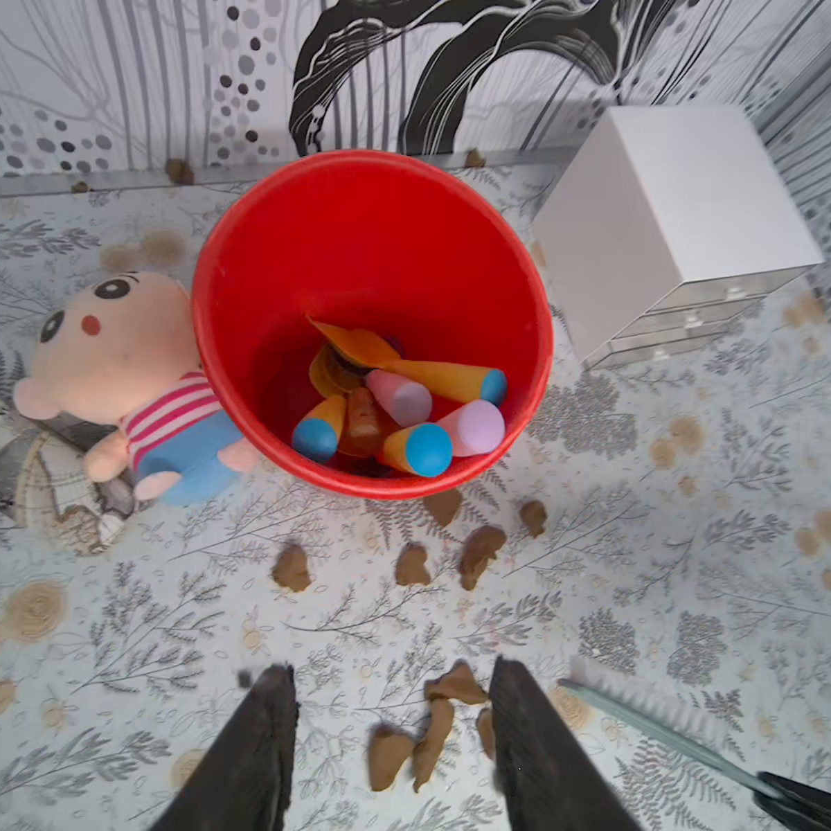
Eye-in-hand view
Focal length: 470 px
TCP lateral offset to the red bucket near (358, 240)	Left by 2 cm
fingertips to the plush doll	29 cm
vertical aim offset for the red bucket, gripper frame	Up by 4 cm
